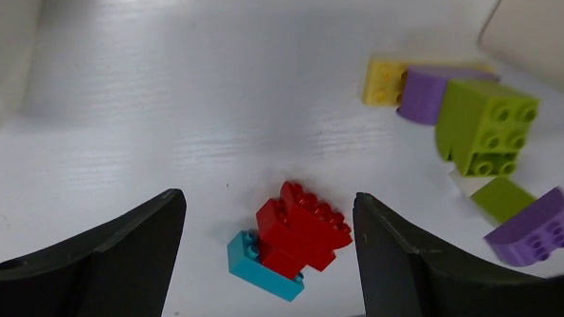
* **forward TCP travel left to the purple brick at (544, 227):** 1.8in
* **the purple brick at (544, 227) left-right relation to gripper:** Right
